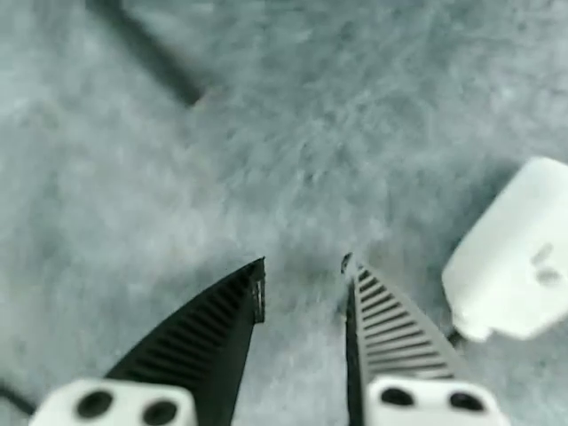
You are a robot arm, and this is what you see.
In this image, the depth of pixel (319, 308) is roughly 135 millimeters.
In this image, the depth of pixel (303, 373) is roughly 148 millimeters.
Of pixel (122, 192) and pixel (319, 327), the lower depth value goes to pixel (122, 192).
Taking depth into account, pixel (548, 47) and pixel (319, 327) are 105 millimeters apart.
The vector from pixel (319, 308) to pixel (303, 373) has a length of 30 millimeters.
Of pixel (60, 355) and pixel (529, 265), the more remote from the camera is pixel (60, 355).
The distance between the camera and pixel (548, 47) comes out to 99 millimeters.
